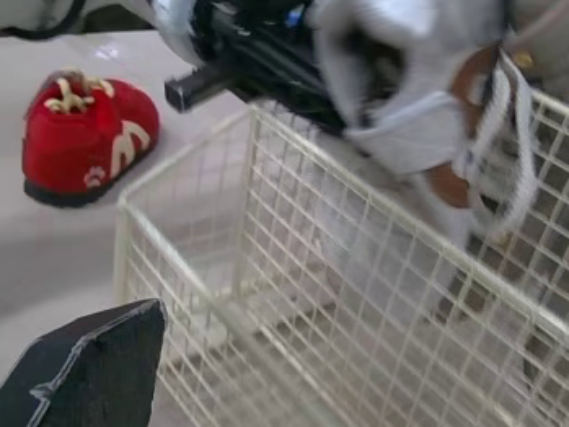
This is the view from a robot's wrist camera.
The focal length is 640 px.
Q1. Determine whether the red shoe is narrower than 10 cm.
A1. Yes.

